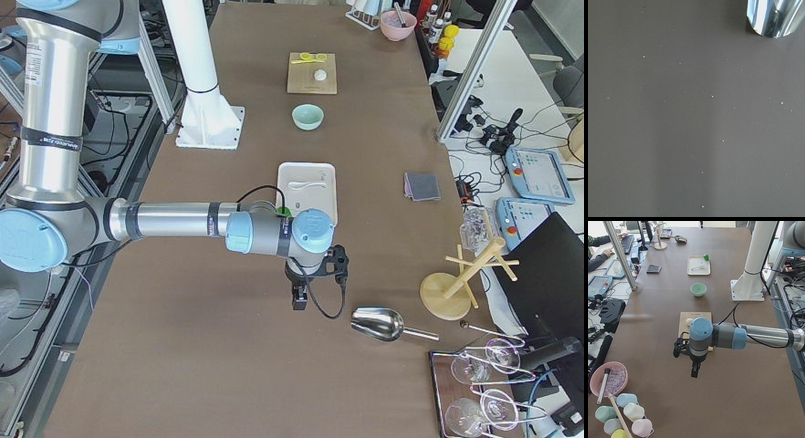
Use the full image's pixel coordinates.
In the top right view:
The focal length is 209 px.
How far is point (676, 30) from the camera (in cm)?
30.5
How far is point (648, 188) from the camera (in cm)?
33.5
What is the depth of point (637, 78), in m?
0.316
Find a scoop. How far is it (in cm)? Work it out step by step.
Location: (777, 15)
Edge pixels: (748, 19), (802, 19)
Size in pixels = 802 - 748 = 54 px
Actual size ~ 7.1 cm
Depth = focal length * actual size / size in pixels = 209 * 7.1 / 54 = 27.5 cm
